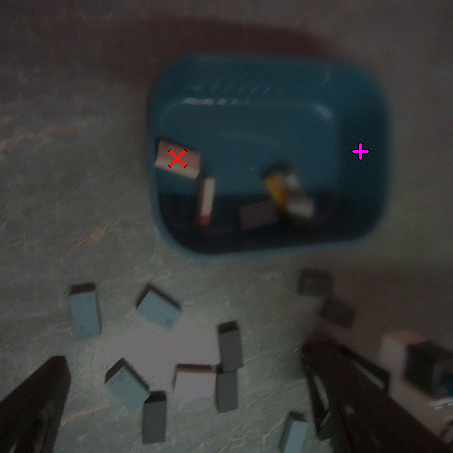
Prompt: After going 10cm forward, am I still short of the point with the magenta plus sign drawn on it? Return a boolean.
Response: True

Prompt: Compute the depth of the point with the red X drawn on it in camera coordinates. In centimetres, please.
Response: Relative to the camera, the point with the red X drawn on it sits at a depth of 26.2cm.

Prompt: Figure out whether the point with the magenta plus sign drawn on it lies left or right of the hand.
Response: Compared with the jaws, the point with the magenta plus sign drawn on it is off to the right.

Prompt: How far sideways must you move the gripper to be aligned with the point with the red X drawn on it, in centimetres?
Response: To line the gripper up with the point with the red X drawn on it, it needs to move 1.7cm to the left.

